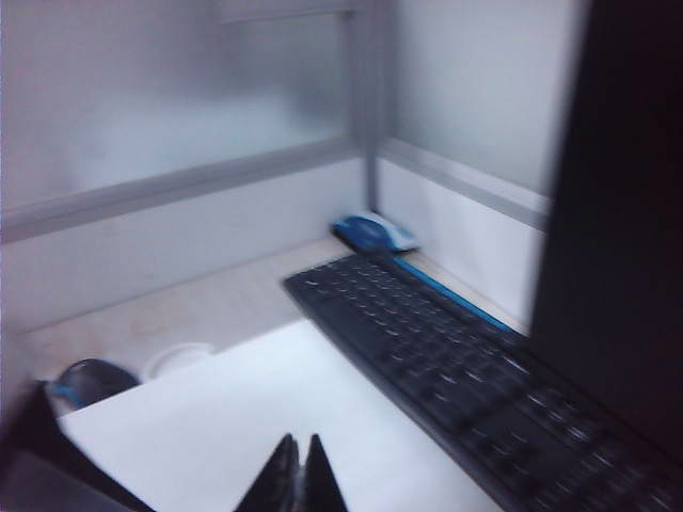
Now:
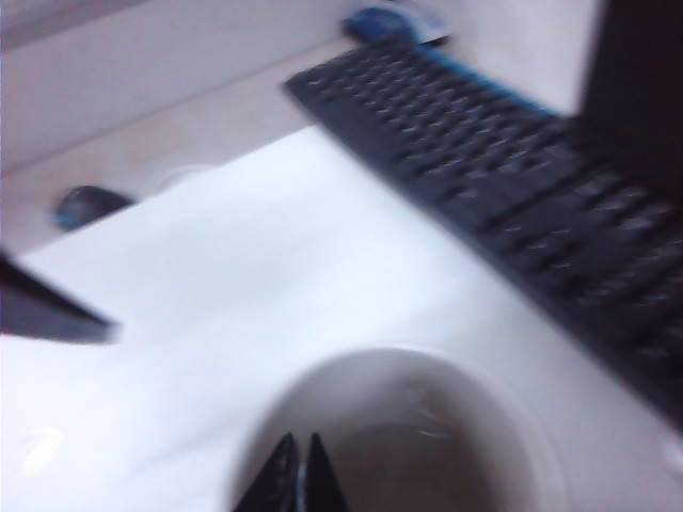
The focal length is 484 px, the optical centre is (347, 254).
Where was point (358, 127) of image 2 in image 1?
[349, 326]
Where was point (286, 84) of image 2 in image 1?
[287, 281]
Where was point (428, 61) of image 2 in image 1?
[406, 274]
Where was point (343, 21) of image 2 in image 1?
[332, 225]
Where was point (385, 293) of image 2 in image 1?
[372, 487]
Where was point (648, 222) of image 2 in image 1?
[588, 437]
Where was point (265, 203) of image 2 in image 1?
[264, 389]
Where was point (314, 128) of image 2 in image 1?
[309, 321]
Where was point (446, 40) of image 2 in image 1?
[416, 250]
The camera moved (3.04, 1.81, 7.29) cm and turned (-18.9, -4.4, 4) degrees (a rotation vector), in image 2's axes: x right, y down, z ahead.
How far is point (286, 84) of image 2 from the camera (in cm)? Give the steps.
Match in image 1: (287, 281)
Lens distortion: small
Without the rotation = (287, 281) rotated by (18.9, 4.4, -4) degrees = (320, 121)
Disparity in y = 121 - 84 = 37 px
Pixels from centre = 121 - 254 = -133 px
Depth = (focal length × move down - pixels from centre × move ahead) / disparity = (484 × 1.81 - (-133) × 7.29) / 37 = (876.04 - (-969.57)) / 37 = 1845.61 / 37 = 49.9 cm
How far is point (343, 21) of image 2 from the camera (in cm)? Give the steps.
Match in image 1: (332, 225)
Lens distortion: small
Without the rotation = (332, 225) rotated by (18.9, 4.4, -4) degrees = (362, 55)
Disparity in y = 55 - 21 = 34 px
Pixels from centre = 55 - 254 = -199 px
Depth = (focal length × move down - pixels from centre × move ahead) / disparity = (484 × 1.81 - (-199) × 7.29) / 34 = (876.04 - (-1450.71)) / 34 = 2326.75 / 34 = 68.4 cm
